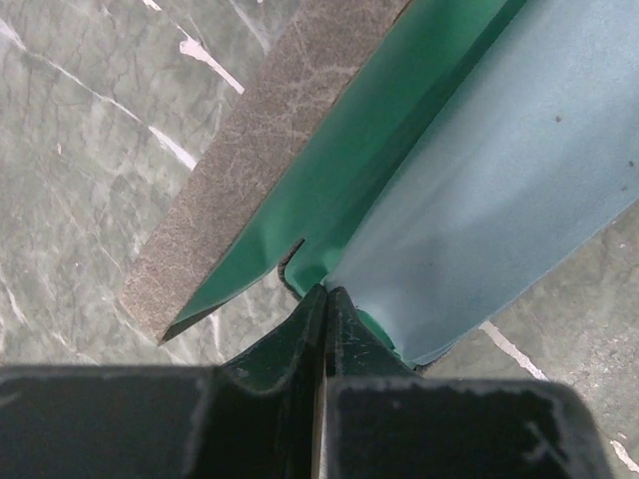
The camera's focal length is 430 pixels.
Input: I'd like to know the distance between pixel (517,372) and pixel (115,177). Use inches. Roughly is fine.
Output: 8 inches
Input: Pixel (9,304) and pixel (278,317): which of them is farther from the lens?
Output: pixel (9,304)
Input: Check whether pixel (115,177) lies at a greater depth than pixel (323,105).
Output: yep
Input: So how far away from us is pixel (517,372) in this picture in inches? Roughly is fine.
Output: 6 inches
